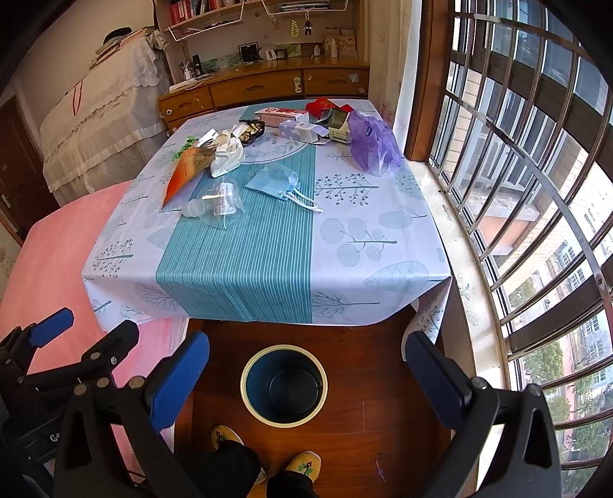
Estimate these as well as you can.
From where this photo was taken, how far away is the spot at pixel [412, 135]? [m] It's about 0.878 metres away.
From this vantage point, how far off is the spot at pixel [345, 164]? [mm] 402 millimetres or so.
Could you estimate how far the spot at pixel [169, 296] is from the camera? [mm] Roughly 331 millimetres.
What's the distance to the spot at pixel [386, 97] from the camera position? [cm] Its depth is about 72.4 centimetres.
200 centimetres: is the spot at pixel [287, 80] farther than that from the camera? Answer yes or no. no
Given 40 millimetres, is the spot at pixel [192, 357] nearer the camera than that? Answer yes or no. no
